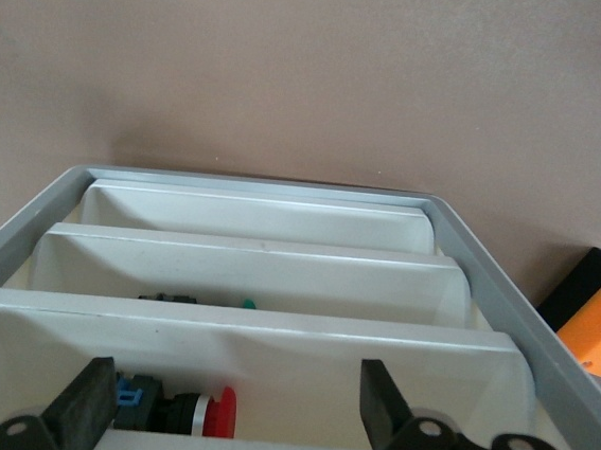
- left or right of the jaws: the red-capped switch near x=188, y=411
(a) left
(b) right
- (a)
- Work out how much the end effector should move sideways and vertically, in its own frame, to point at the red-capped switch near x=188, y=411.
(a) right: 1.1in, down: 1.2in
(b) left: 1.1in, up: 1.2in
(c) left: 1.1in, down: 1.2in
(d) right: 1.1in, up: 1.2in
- (c)
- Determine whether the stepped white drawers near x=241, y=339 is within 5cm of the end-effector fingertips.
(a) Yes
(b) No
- (a)
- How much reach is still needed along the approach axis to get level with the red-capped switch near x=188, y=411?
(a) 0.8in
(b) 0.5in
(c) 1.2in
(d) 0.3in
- (c)
